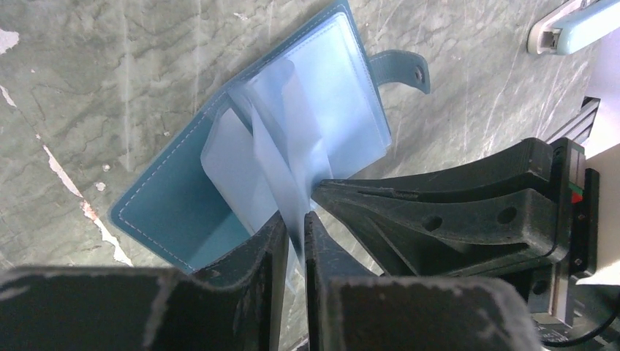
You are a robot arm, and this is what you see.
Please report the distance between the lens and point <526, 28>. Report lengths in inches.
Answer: Approximately 11.7in.
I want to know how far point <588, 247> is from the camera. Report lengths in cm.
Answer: Approximately 11.0cm.
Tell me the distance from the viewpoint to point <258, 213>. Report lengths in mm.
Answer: Approximately 166mm.
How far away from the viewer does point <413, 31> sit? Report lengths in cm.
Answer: Approximately 21.2cm.
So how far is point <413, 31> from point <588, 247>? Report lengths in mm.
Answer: Approximately 162mm.
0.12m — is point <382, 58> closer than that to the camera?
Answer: No.
